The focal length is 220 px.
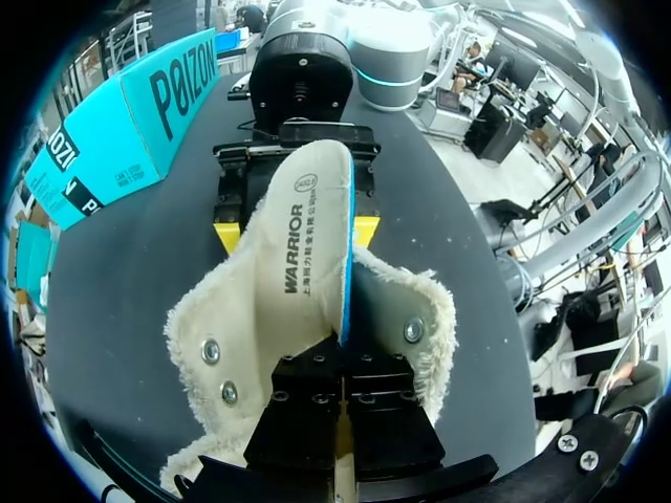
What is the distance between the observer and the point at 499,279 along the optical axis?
0.21 m

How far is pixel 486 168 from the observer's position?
1672mm

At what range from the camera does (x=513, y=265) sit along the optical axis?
73.1cm

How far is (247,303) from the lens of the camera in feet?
0.33

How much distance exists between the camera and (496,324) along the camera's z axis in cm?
18.3

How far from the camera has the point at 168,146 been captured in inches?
7.52

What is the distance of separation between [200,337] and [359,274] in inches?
3.16

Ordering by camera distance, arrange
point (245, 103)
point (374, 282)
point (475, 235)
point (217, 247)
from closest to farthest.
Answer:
point (374, 282), point (217, 247), point (475, 235), point (245, 103)

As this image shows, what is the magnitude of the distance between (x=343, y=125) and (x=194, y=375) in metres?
0.18

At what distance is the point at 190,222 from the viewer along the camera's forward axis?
18.0cm

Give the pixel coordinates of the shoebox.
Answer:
[125,116]

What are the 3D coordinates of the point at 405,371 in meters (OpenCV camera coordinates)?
(0.024, 0.043, 0.074)

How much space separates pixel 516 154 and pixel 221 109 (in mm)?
3431

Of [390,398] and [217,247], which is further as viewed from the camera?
[217,247]

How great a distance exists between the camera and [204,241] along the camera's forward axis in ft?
0.57

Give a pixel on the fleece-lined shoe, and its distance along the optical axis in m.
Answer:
[414, 315], 0.083 m

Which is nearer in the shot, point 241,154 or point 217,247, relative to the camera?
point 241,154

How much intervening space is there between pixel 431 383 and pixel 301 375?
1.86 inches

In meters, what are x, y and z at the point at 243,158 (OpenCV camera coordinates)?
(-0.076, -0.077, 0.148)
